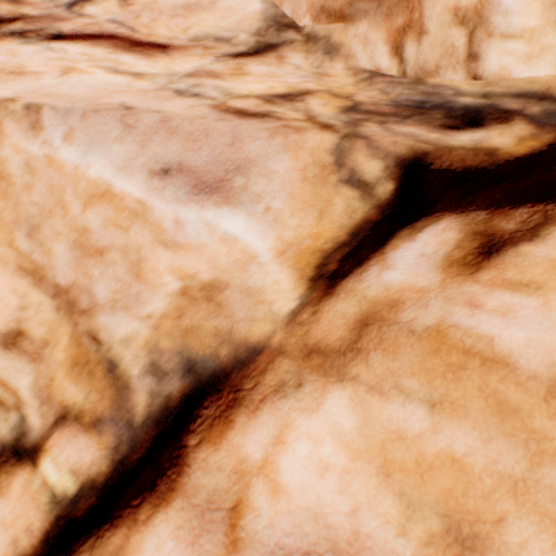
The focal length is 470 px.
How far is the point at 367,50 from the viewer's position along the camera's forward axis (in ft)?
14.5

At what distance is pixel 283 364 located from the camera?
257 centimetres

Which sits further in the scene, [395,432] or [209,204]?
[209,204]

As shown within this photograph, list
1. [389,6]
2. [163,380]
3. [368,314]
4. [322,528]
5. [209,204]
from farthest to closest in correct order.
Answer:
[389,6] > [209,204] > [163,380] > [368,314] > [322,528]

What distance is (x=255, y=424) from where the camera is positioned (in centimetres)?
245

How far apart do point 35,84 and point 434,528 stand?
5073 millimetres

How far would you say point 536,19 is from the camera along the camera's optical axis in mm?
3489

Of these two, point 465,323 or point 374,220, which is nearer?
point 465,323

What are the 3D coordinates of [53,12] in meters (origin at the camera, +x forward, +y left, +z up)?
(6.04, 3.16, 3.74)

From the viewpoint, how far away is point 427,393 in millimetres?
2148

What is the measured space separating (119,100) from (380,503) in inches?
150

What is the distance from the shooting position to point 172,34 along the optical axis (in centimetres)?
547

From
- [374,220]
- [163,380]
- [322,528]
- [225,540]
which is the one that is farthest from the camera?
[374,220]

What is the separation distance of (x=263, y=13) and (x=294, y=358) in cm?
464

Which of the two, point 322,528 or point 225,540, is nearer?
point 322,528

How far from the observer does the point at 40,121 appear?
13.4 feet

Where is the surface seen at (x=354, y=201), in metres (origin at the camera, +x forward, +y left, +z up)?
(3.29, -0.53, 0.56)

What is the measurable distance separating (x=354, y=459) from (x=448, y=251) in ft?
4.06

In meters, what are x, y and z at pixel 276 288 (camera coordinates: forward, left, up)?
(3.02, 0.02, -0.05)

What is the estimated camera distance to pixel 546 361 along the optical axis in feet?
6.60

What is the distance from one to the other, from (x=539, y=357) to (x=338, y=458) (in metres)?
0.94

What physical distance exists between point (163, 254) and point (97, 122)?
4.57 feet

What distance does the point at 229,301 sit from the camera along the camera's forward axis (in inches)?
122
